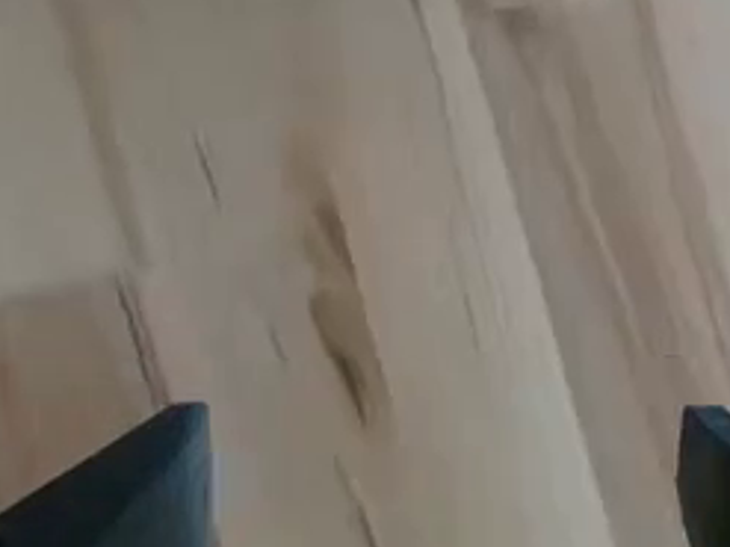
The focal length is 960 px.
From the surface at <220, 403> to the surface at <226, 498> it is 2.0cm.
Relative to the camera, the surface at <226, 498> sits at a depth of 20.4cm.
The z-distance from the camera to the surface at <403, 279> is 22.3cm.
